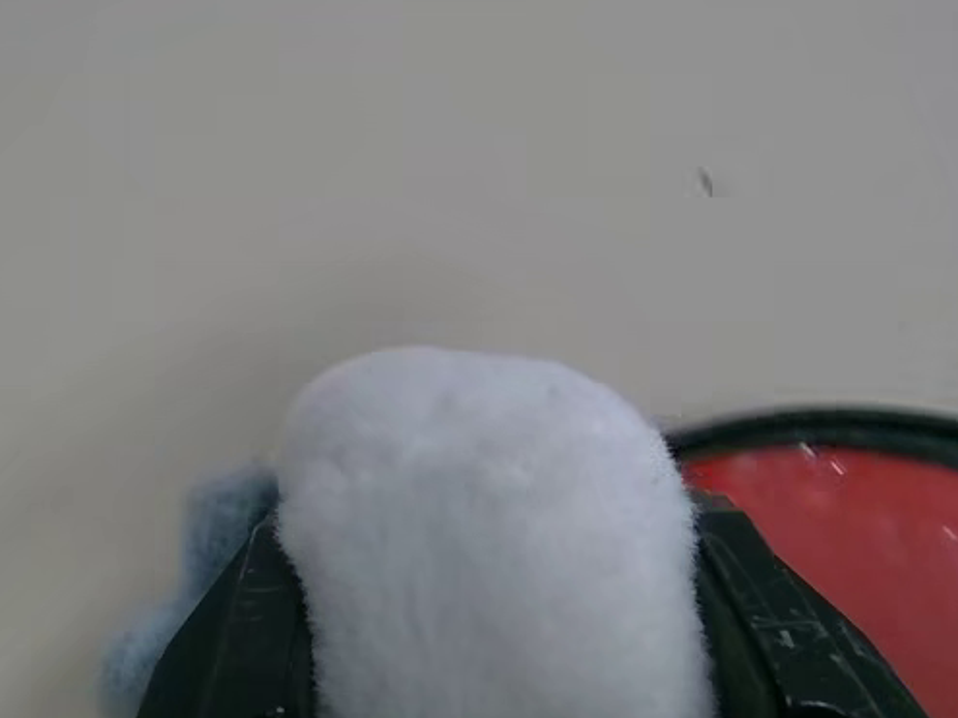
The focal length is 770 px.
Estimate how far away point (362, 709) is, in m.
0.065
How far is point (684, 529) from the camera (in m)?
0.073
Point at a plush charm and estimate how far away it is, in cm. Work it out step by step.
Location: (486, 531)
Endpoints: (315, 634), (693, 589)
Apparent size = sqrt((693 - 315)**2 + (634 - 589)**2) = 381 px
Actual size ~ 3.5 cm
Depth = focal length * actual size / apparent size = 770 * 3.5 / 381 = 7.1 cm
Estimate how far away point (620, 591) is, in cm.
6.7
